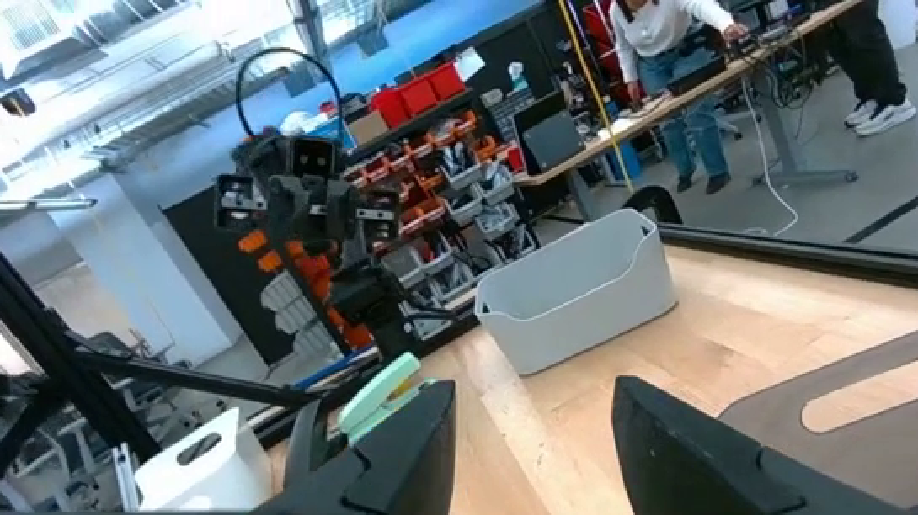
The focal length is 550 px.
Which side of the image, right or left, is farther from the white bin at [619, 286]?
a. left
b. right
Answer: a.
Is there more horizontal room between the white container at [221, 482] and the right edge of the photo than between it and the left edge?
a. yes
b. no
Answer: a.
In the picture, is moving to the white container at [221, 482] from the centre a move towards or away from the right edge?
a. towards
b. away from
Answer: b.
